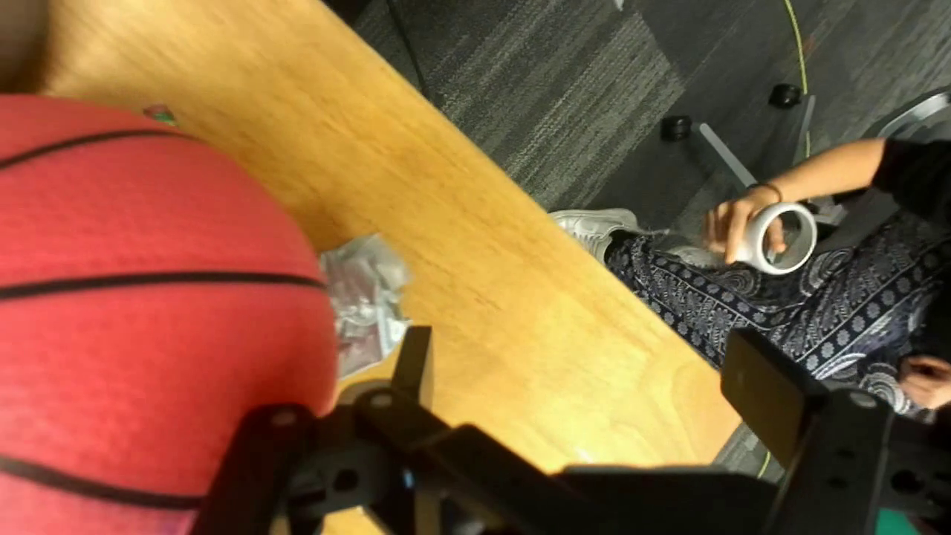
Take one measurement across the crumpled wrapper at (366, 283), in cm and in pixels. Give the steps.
Physical span ≈ 4.7 cm
Edge pixels: (359, 238), (379, 362)
Span in the image = √((379 - 359)² + (362 - 238)²) = 126 px
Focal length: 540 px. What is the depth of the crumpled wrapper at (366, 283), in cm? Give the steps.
Distance = focal length × physical span / span in the image = 540 × 4.7 / 126 = 20.1 cm
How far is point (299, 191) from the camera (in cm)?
19.8
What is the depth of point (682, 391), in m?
0.32
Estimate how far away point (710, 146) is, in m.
1.43
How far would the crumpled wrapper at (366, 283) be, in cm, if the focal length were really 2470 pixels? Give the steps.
Distance = focal length × physical span / span in the image = 2470 × 4.7 / 126 = 92.1 cm
